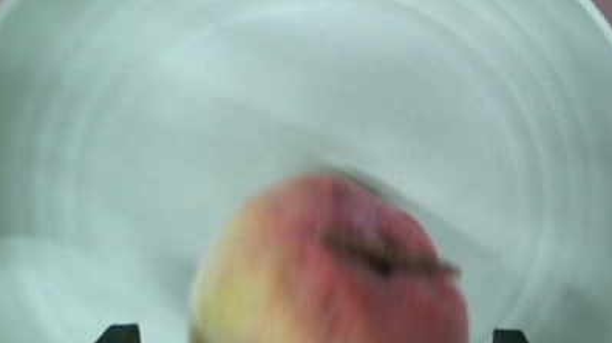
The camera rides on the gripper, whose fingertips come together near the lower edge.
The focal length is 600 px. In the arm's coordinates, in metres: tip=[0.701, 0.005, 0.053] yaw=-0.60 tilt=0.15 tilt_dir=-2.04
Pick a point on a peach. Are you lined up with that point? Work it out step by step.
Peach: pixel (328, 308)
Where the gripper would land: (321, 342)
Gap right in the picture ≈ 0.003 m
Gap up in the picture ≈ 0.018 m
Picture right, in the arm's axes = (cos(yaw), sin(yaw)) = (cos(-0.60), sin(-0.60)) = (0.825, -0.565)
Picture up, in the arm's axes = (-sin(yaw), cos(yaw)) = (0.565, 0.825)
Move = gap right · picture right + gap up · picture up = 0.003 · (0.825, -0.565) + 0.018 · (0.565, 0.825) = (0.013, 0.013) m
Target = tip + move = (0.701, 0.005) + (0.013, 0.013) = (0.714, 0.018) m
Distance to move = √(0.013² + 0.013²) = 0.018 m
Lined up (within 0.02 m)? 0.018 < 0.02, so yes
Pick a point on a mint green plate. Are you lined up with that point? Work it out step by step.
Mint green plate: pixel (252, 28)
Where the gripper would land: (321, 342)
Gap right in the picture ≈ -0.021 m
Gap up in the picture ≈ 0.080 m
Picture right, in the arm's axes = (cos(yaw), sin(yaw)) = (cos(-0.60), sin(-0.60)) = (0.825, -0.565)
Picture up, in the arm's axes = (-sin(yaw), cos(yaw)) = (0.565, 0.825)
Move = gap right · picture right + gap up · picture up = -0.021 · (0.825, -0.565) + 0.080 · (0.565, 0.825) = (0.028, 0.078) m
Target = tip + move = (0.701, 0.005) + (0.028, 0.078) = (0.729, 0.083) m
Distance to move = √(0.028² + 0.078²) = 0.083 m
Lined up (within 0.02 m)? 0.083 ≥ 0.02, so no
